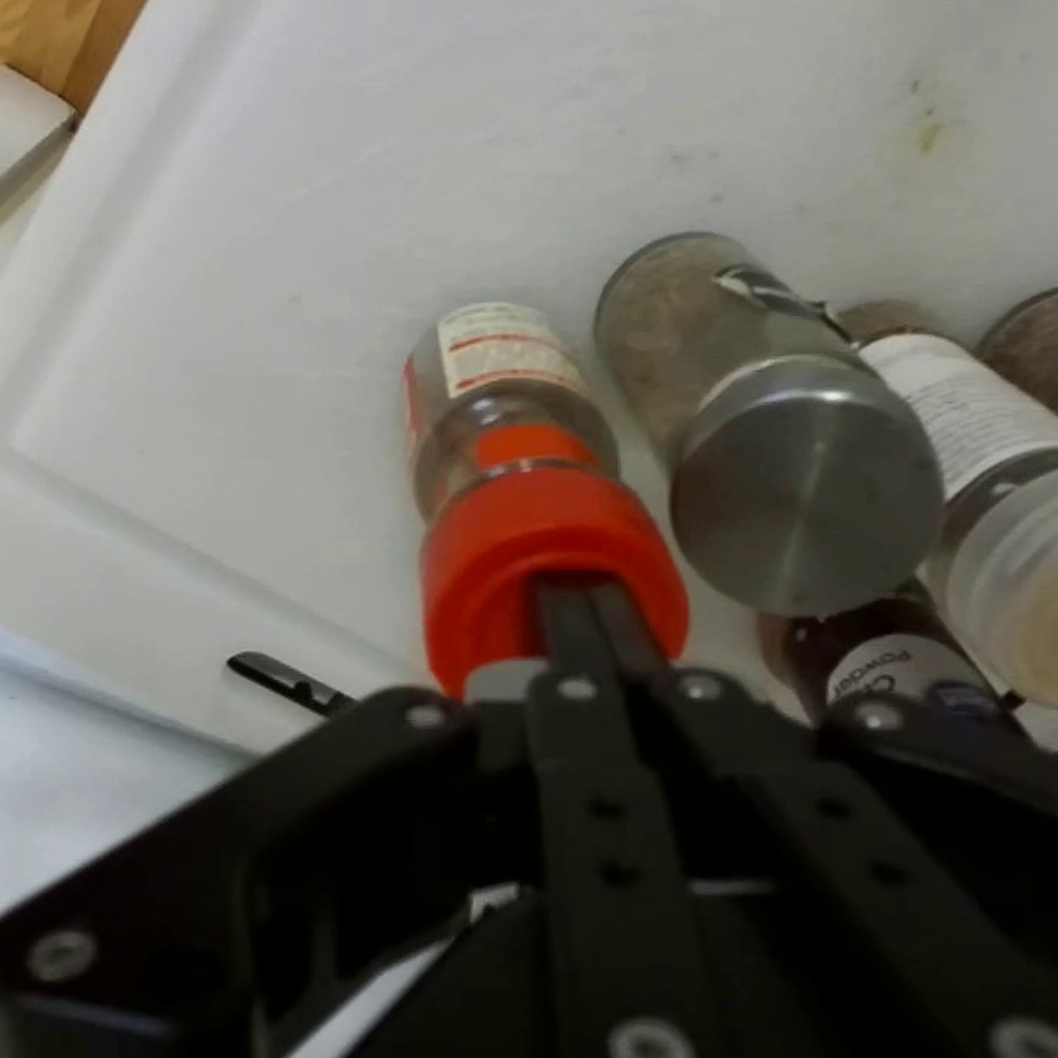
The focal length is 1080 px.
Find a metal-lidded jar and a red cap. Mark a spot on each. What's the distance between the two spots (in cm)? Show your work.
Metal-lidded jar: pixel (770, 428), depth ≈ 17.7 cm
Red cap: pixel (551, 513), depth ≈ 16.8 cm
Offset in the image plane ≈ 4.0 cm
Depth offset = 17.7 − 16.8 = 0.9 cm
Straight-line distance = √(offset in the image plane² + depth offset²) = √(4.0² + 0.9²) = 4.1 cm
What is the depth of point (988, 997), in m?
0.073
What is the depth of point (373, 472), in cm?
28.6
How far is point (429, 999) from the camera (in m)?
0.084
